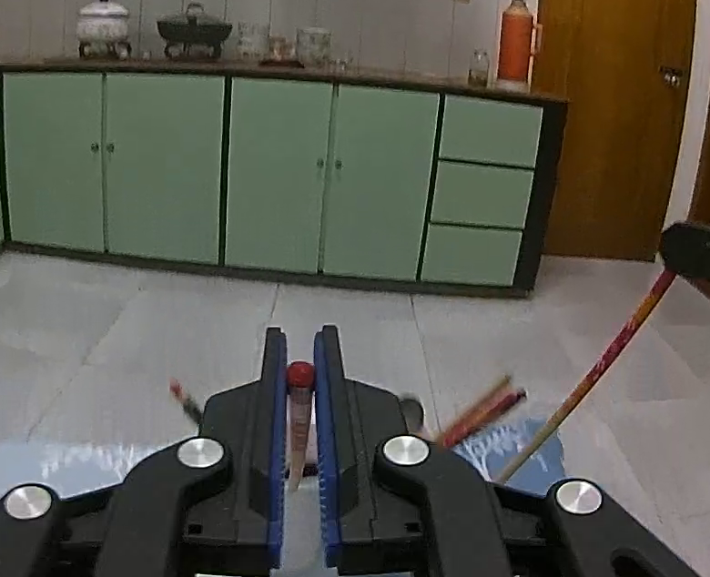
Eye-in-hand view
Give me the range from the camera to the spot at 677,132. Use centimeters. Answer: 242.3 cm.
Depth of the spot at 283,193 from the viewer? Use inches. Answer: 76.4 in.
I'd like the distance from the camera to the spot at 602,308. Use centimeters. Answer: 213.9 cm.
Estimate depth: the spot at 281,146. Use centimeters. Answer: 186.8 cm.
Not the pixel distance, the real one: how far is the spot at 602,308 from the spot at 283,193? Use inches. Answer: 53.3 in.
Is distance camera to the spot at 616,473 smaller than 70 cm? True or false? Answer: False.
